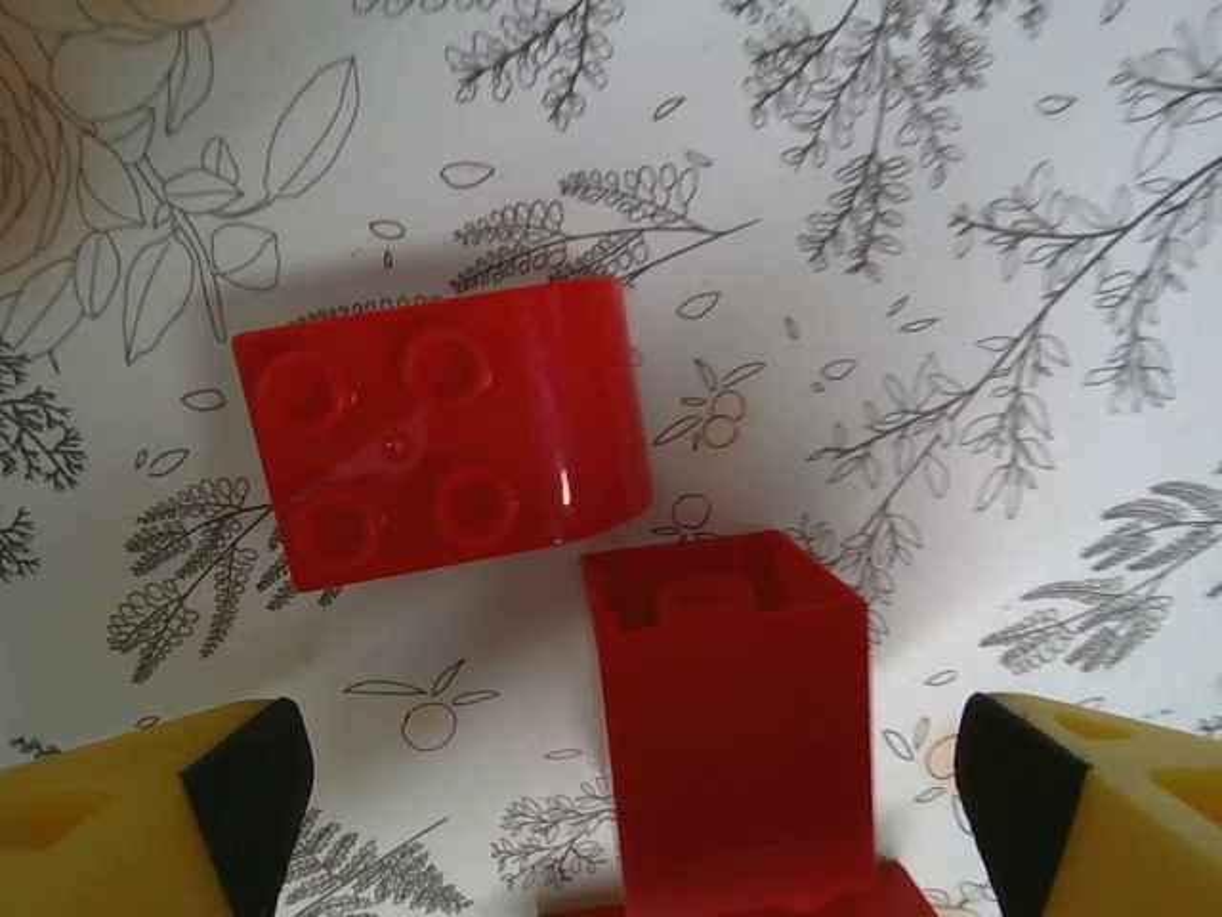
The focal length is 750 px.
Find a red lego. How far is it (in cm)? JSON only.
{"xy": [455, 430], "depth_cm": 8.8}
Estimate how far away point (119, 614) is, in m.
0.106
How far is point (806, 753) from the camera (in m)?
0.087
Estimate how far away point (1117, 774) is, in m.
0.068
